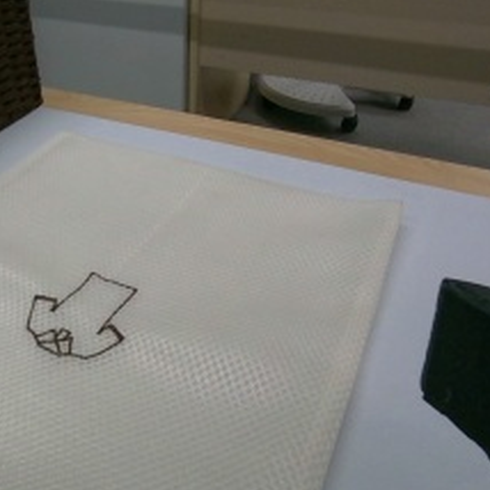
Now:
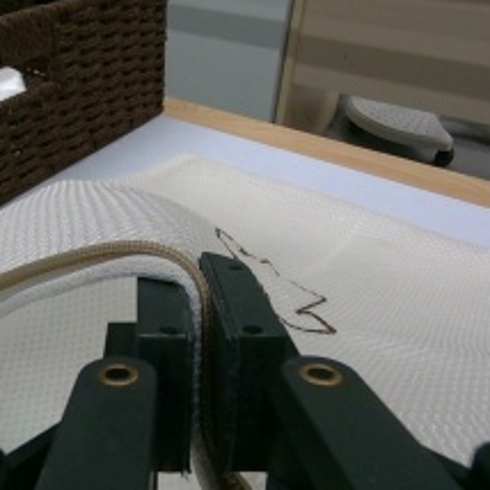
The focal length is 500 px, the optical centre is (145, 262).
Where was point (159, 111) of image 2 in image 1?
[38, 103]
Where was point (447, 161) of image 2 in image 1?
[353, 126]
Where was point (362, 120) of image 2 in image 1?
[275, 95]
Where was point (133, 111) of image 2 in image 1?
[11, 105]
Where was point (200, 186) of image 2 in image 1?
[68, 166]
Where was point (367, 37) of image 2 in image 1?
[261, 17]
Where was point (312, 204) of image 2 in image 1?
[163, 172]
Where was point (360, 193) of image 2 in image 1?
[206, 158]
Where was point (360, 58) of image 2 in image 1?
[258, 37]
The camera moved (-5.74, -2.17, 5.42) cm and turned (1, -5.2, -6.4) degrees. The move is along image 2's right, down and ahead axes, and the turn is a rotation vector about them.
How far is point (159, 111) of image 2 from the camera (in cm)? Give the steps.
Same point in image 1: (38, 103)
Lens distortion: small
With the camera's turn undone = (38, 103) rotated by (-1, 5.2, 6.4) degrees = (102, 106)
Parallax in x = 102 - 159 = -57 px
Pixels from centre = 102 - 145 = -43 px
Depth = (focal length × move right - pixels from centre × move ahead) / parallax = (500 × (-5.74) - (-43) × 5.42) / (-57) = (-2870 - (-233.06)) / (-57) = -2636.94 / (-57) = 46.3 cm
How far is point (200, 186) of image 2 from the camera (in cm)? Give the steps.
Same point in image 1: (68, 166)
Lens distortion: small
With the camera's turn undone = (68, 166) rotated by (-1, 5.2, 6.4) degrees = (125, 170)
Parallax in x = 125 - 200 = -75 px
Pixels from centre = 125 - 145 = -20 px
Depth = (focal length × move right - pixels from centre × move ahead) / parallax = (500 × (-5.74) - (-20) × 5.42) / (-75) = (-2870 - (-108.4)) / (-75) = -2761.6 / (-75) = 36.8 cm
